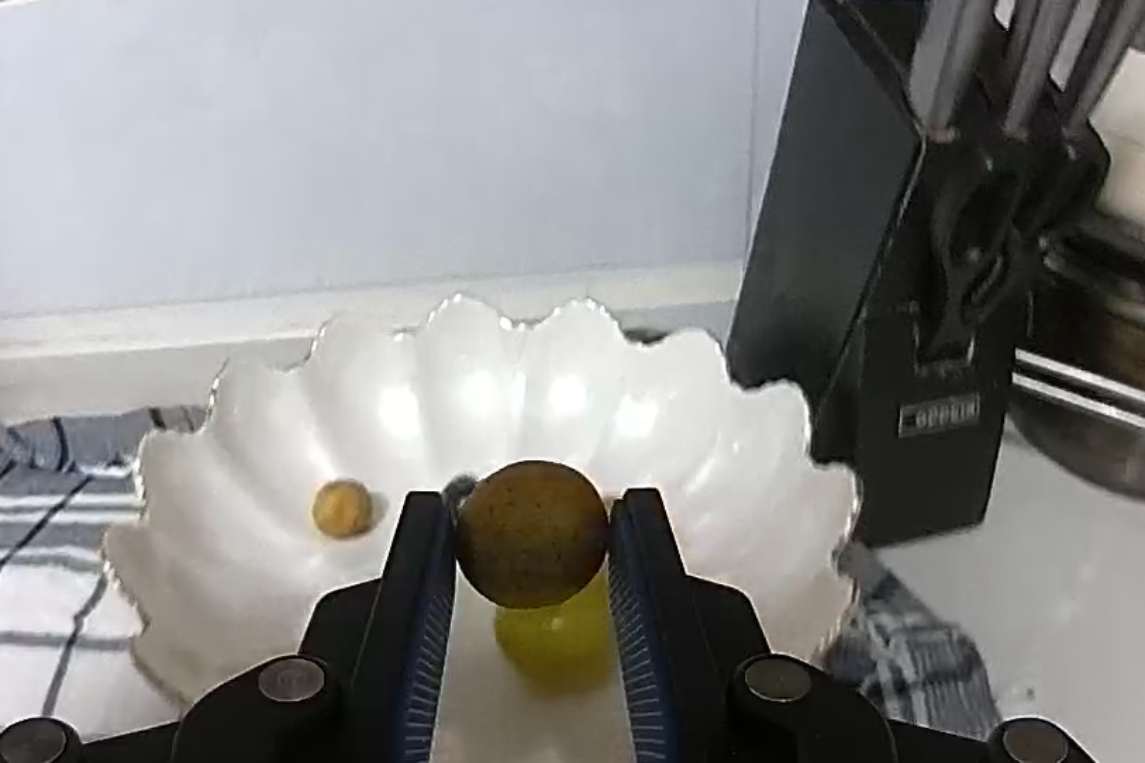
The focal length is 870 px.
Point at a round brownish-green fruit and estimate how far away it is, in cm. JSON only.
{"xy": [530, 528], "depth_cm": 11.7}
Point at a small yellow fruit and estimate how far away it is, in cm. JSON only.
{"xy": [561, 649], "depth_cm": 27.8}
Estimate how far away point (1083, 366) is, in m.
0.370
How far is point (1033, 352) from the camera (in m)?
0.372
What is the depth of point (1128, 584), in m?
0.318
